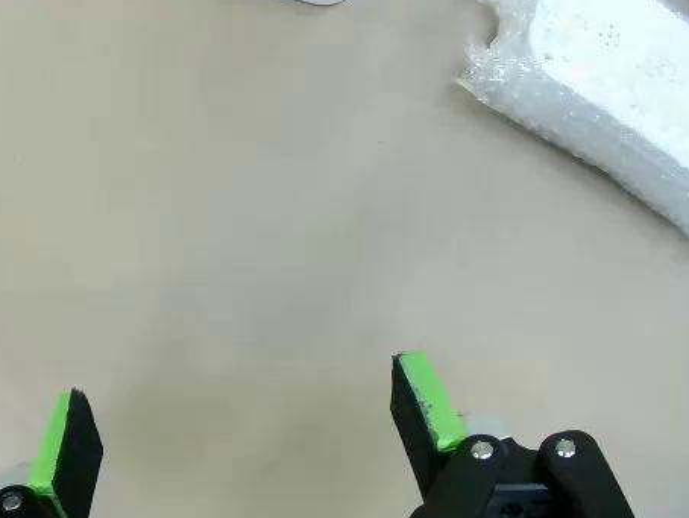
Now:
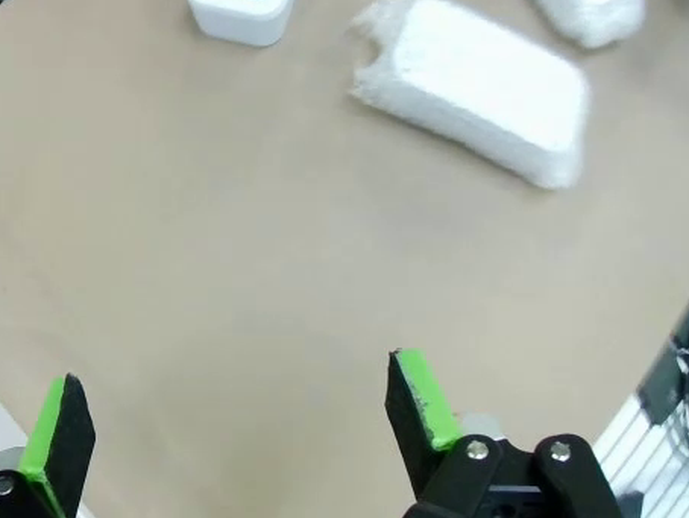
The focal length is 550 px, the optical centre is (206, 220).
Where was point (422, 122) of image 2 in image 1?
[558, 137]
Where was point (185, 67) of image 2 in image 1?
[210, 32]
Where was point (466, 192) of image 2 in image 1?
[605, 243]
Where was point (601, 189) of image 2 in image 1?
out of view
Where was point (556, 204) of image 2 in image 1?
out of view
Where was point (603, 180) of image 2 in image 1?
out of view
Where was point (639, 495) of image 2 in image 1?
out of view
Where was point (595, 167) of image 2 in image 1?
out of view
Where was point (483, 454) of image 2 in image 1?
on the gripper
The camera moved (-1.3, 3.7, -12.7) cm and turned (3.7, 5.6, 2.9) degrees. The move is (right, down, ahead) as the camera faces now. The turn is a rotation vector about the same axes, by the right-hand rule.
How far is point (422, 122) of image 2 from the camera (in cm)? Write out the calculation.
Match in image 1: (558, 137)
Lens distortion: too large to triangulate
Depth ≈ 35.4 cm
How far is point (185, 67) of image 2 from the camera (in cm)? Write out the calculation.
Match in image 1: (210, 32)
Lens distortion: too large to triangulate
Depth ≈ 39.9 cm
